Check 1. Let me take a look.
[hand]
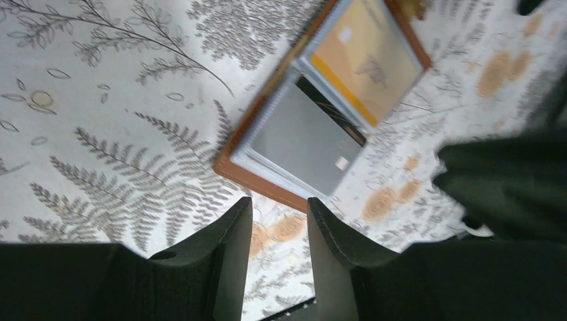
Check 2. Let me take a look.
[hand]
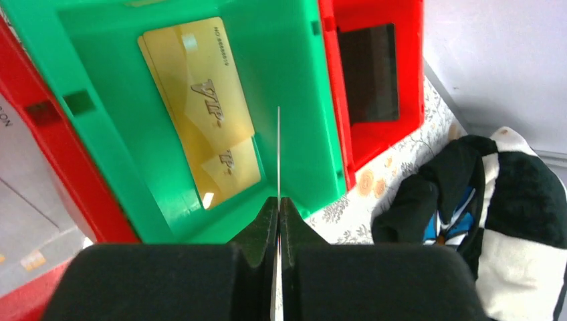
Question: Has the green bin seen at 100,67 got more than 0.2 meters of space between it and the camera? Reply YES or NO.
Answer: NO

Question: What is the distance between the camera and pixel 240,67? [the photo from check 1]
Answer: Roughly 0.167 meters from the viewpoint.

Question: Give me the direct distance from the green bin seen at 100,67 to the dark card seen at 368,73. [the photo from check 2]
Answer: It's about 0.194 meters.

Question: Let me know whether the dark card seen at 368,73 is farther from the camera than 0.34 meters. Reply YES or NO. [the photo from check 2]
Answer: NO

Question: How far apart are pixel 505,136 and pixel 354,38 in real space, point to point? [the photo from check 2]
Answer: It's about 0.411 meters.

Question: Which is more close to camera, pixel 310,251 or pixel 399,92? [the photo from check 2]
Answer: It looks like pixel 310,251 is nearer.

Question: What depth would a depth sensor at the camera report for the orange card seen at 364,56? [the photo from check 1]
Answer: The depth is 0.190 meters.

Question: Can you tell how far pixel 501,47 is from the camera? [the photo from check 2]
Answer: Looks like 0.336 meters.

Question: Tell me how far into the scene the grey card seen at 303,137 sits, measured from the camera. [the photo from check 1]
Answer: I'd estimate 0.191 meters.

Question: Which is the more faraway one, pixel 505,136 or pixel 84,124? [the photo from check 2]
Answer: pixel 505,136

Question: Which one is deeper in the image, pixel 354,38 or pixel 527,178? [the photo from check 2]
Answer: Pixel 527,178 is farther.

